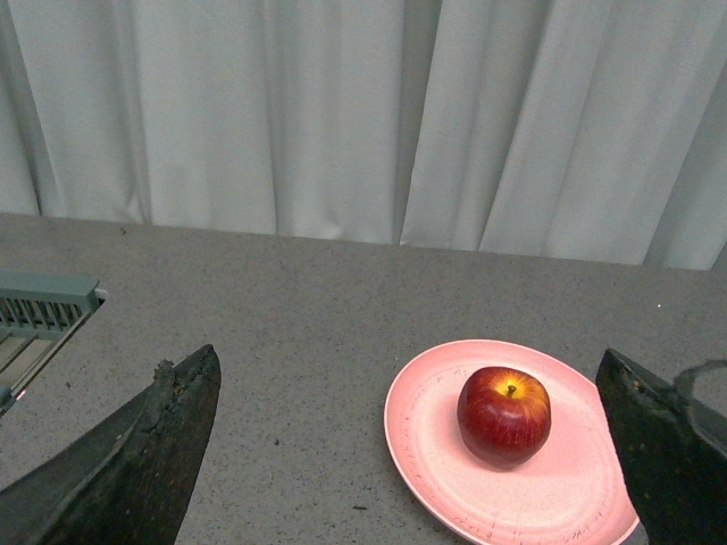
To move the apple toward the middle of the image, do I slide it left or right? left
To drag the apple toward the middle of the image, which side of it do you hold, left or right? left
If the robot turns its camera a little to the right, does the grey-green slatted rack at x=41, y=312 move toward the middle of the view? no
